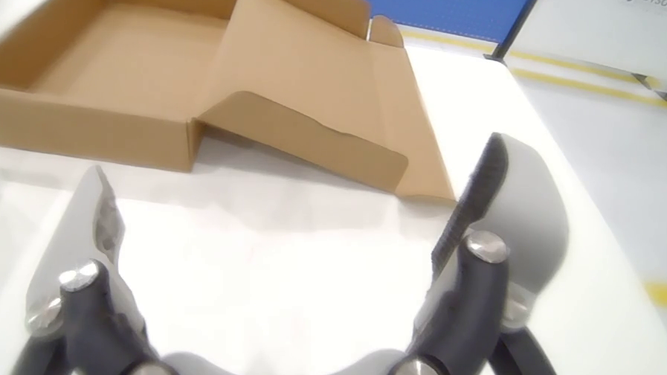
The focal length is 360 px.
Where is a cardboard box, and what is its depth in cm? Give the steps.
Position in the image: (133, 57)
Endpoints: (5, 38), (415, 85)
Size in the image = √((415 - 5)² + (85 - 38)²) = 413 px
Actual size ≈ 49.0 cm
Depth = focal length × actual size / size in the image = 360 × 49.0 / 413 = 42.7 cm
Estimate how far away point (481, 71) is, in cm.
56.5
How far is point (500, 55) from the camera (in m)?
2.474
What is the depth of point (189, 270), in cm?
27.9
